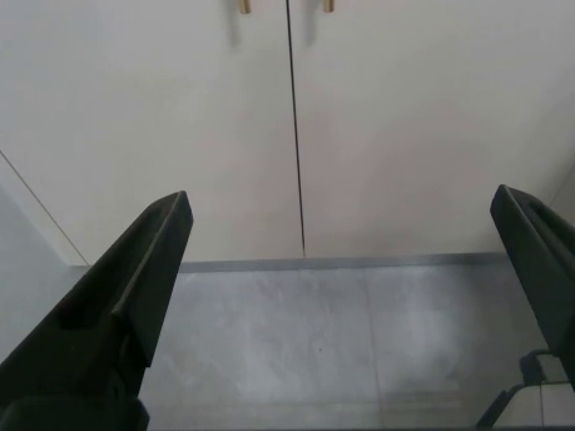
The distance between the lens and the cabinet doors at column 288, row 115 is 52.0 centimeters.
The distance between the lens and point column 409, row 353 is 74.7 centimeters.
Depth-wise, point column 450, row 363 exceeds point column 301, row 15 by 30.5 centimeters.
